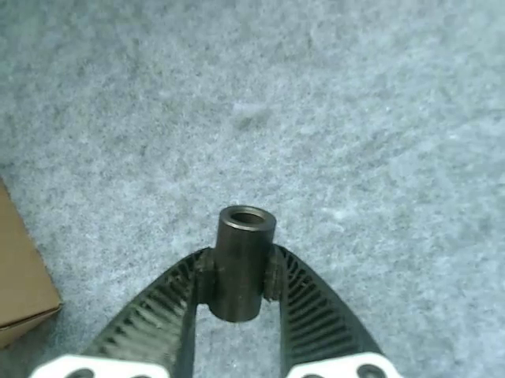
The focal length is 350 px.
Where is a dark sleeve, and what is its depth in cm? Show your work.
Pixel: (242, 235)
Opposite edges: (214, 259), (267, 268)
Span in the image = sqrt((267 - 214)**2 + (268 - 259)**2) = 54 px
Physical span ~ 1.7 cm
Depth = focal length * physical span / span in the image = 350 * 1.7 / 54 = 11.0 cm
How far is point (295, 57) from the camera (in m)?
0.15
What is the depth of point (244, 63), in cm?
16.0
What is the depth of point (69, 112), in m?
0.18
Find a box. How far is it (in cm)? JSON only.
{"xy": [20, 283], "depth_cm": 15.7}
